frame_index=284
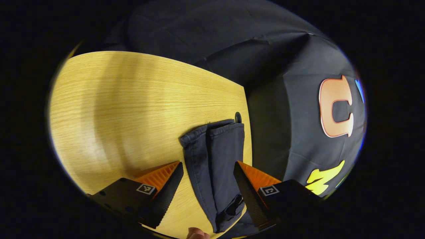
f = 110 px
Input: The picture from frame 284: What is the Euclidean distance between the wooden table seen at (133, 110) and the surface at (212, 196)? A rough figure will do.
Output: My estimate is 24 centimeters.
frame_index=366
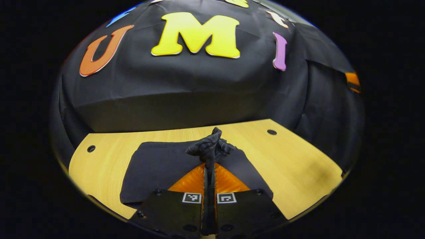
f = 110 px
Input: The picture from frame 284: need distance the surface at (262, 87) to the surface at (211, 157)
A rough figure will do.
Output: I'd say 37 centimeters.
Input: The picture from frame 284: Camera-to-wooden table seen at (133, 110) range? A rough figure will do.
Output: Roughly 9 centimeters from the viewpoint.
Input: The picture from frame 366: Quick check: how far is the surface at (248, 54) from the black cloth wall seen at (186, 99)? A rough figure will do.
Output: roughly 34 centimeters
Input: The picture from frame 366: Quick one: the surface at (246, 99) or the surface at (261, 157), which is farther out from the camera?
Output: The surface at (246, 99), by depth.
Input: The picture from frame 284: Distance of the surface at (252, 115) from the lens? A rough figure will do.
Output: It's about 44 centimeters away.
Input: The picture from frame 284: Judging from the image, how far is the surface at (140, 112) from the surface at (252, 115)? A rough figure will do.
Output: It's about 43 centimeters.
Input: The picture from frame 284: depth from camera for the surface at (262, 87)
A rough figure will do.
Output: It's about 38 centimeters away.
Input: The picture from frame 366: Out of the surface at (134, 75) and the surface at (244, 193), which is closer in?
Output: Pretty sure it's the surface at (244, 193).
